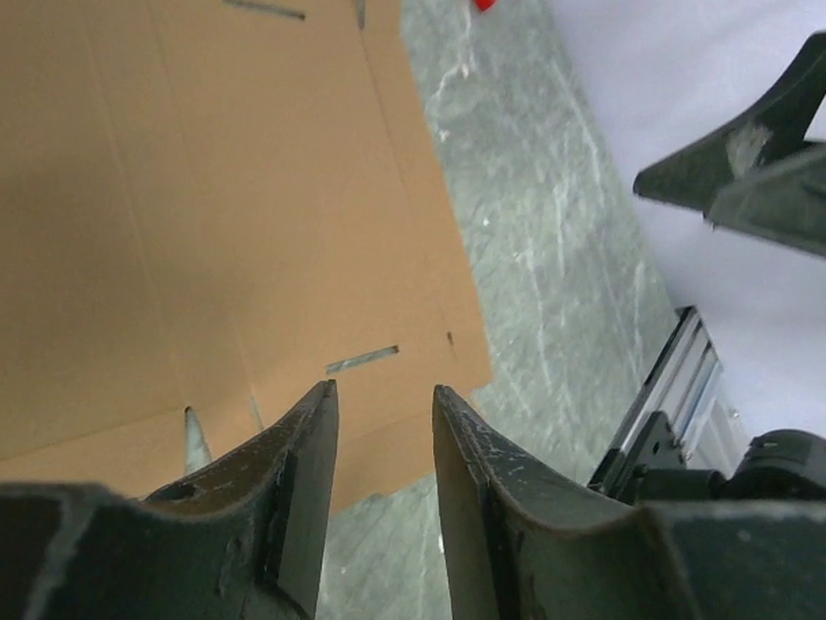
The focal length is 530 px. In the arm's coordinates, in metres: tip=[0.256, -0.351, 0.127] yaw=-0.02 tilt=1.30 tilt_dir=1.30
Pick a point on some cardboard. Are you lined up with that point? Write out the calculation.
Cardboard: at (205, 216)
Going straight down, the gripper lands at: (394, 397)
Error right in the image ≈ -0.024 m
Error up in the image ≈ 0.096 m
Image right, in the arm's axes = (cos(yaw), sin(yaw)) = (cos(-0.02), sin(-0.02)) = (1.000, -0.020)
Image up, in the arm's axes = (-sin(yaw), cos(yaw)) = (0.020, 1.000)
Move = error right × image right + error up × image up = -0.024 × (1.000, -0.020) + 0.096 × (0.020, 1.000) = (-0.022, 0.096) m
Goal = tip + move = (0.256, -0.351) + (-0.022, 0.096) = (0.234, -0.255) m
Length of the move = √((-0.022)² + 0.096²) = 0.098 m
Lined up (within 0.02 m)? 0.098 ≥ 0.02, so no
